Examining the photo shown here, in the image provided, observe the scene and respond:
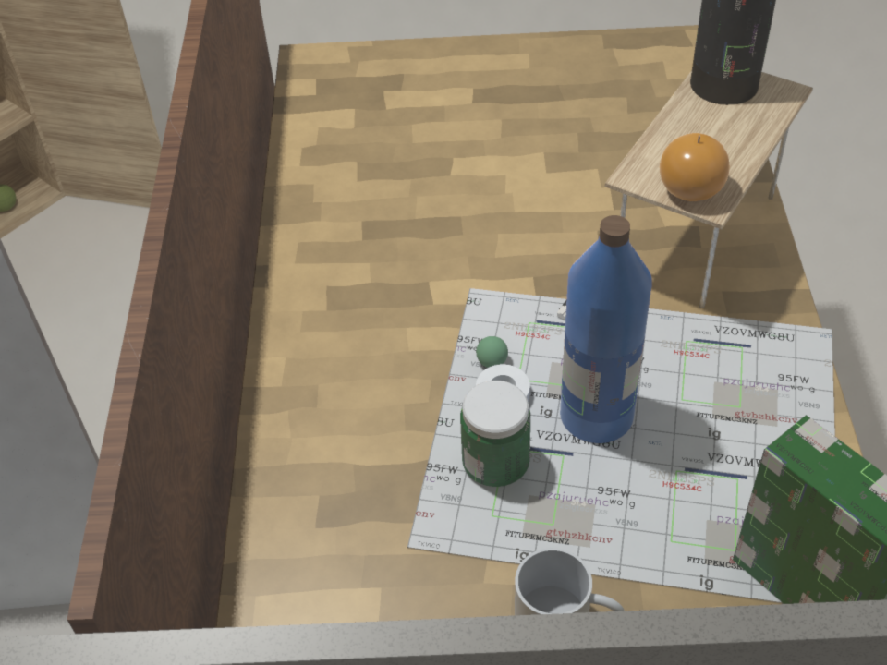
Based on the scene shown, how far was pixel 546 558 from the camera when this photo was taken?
122.4 centimetres

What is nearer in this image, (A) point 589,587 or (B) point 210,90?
(A) point 589,587

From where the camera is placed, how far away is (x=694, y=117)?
4.935ft

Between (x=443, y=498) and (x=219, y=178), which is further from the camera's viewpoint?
(x=219, y=178)

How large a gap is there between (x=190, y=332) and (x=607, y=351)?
0.454 meters

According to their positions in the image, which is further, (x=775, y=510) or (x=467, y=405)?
(x=467, y=405)

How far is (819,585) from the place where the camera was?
1.173m

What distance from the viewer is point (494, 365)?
1.452 meters

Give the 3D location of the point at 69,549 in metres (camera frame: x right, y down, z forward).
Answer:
(-0.684, 0.396, 2.165)

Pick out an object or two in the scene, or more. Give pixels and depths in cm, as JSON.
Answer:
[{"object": "ball", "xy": [492, 351], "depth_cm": 144.3}, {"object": "bottle", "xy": [604, 335], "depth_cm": 124.6}]

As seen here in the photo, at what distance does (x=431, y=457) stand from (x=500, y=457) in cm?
11.2

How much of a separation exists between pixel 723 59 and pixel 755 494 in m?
0.579

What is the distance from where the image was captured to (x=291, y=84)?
187.2 centimetres

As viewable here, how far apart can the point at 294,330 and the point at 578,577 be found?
519 mm

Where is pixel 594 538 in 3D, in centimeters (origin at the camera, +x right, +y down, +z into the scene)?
(16.7, 22.8, 130.6)

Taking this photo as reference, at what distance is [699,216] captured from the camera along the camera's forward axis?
1.386m

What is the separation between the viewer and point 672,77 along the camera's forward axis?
1847mm

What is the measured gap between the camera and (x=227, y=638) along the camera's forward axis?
2.002 feet
